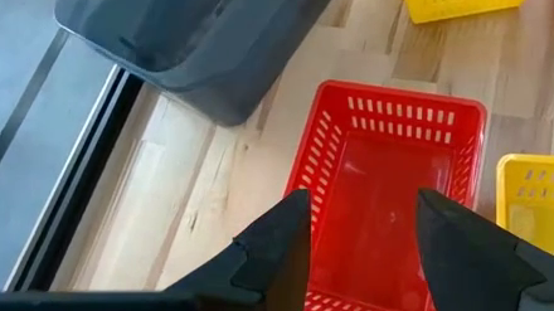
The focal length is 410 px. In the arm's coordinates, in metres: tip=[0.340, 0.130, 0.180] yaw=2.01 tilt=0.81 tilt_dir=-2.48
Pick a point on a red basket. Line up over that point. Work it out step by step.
Red basket: at (384, 210)
Spot straight below the gripper: (408, 280)
Error right in the picture ~ -0.014 m
Error up in the picture ~ 0.048 m
Picture right, in the arm's axes = (cos(yaw), sin(yaw)) = (cos(2.01), sin(2.01)) = (-0.425, 0.905)
Picture up, in the arm's axes = (-sin(yaw), cos(yaw)) = (-0.905, -0.425)
Move = error right * picture right + error up * picture up = -0.014 * (-0.425, 0.905) + 0.048 * (-0.905, -0.425) = (-0.037, -0.033) m
New position = tip + move = (0.340, 0.130) + (-0.037, -0.033) = (0.303, 0.097) m
Distance to move = sqrt((-0.037)**2 + (-0.033)**2) = 0.050 m
Already lined up (within 0.02 m)? 0.050 >= 0.02, so no
